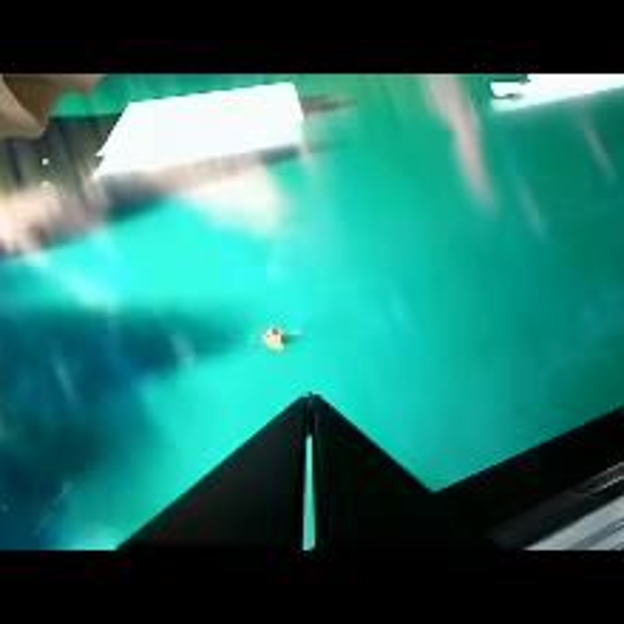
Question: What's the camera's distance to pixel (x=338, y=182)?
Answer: About 0.490 m.

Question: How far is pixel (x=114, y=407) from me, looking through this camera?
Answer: About 0.408 m.

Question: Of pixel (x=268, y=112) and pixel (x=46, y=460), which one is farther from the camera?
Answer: Pixel (x=268, y=112).

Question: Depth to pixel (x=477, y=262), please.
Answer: About 0.529 m.

